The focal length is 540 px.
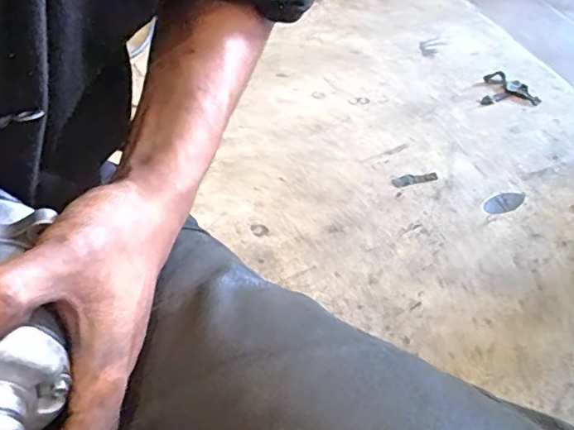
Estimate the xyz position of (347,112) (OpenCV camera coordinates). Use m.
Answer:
(0.103, -0.175, 0.922)

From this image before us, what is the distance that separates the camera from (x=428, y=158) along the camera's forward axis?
830 mm

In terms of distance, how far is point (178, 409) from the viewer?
0.725 feet

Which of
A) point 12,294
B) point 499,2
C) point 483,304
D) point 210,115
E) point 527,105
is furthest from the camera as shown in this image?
point 499,2

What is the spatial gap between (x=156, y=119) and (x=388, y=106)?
0.696 meters

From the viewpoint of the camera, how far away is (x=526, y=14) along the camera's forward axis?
1.132 metres

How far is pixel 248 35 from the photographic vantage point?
326 millimetres

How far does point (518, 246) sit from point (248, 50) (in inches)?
20.94

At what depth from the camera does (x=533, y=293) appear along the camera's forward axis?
0.663 metres

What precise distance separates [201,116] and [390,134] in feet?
2.065

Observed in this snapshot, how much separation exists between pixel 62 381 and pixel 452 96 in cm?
87.0

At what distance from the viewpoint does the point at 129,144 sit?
0.961 ft

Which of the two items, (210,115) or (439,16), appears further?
(439,16)

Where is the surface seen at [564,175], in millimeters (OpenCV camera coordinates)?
(411, -58, 803)

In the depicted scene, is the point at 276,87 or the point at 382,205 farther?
the point at 276,87

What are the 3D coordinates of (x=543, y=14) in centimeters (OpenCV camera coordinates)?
(52.9, -41.4, 111.7)

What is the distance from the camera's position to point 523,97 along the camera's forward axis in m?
0.921

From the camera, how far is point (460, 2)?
3.741 feet

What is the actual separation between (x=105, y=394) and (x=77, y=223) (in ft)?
0.223

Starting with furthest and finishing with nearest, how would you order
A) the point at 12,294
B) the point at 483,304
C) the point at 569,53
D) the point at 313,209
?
the point at 569,53, the point at 313,209, the point at 483,304, the point at 12,294

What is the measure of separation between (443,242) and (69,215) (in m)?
0.584

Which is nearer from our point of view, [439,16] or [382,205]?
[382,205]

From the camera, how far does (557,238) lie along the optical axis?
72.3 centimetres
